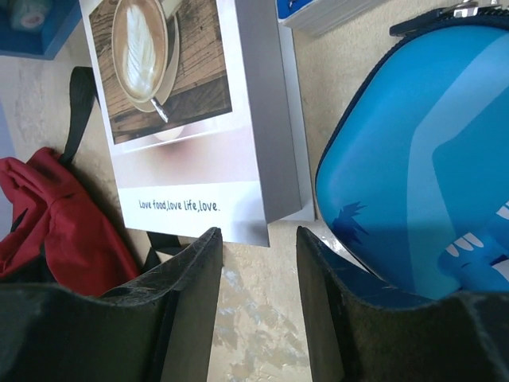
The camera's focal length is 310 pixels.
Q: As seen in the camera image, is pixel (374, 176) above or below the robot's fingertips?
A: Pixel (374, 176) appears above the robot's fingertips in the camera image.
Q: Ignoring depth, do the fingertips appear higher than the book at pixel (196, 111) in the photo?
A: No.
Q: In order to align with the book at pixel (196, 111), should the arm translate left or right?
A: Hmm, left.
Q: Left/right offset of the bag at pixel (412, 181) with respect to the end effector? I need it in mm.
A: Something like 51 millimetres right.
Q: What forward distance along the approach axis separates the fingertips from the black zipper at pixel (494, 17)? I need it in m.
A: 0.013 metres.
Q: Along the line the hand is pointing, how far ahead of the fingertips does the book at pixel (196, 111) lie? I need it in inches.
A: 2.3 inches more.
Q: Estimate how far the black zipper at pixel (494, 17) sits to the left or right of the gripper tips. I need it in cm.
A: 6.8 centimetres right.
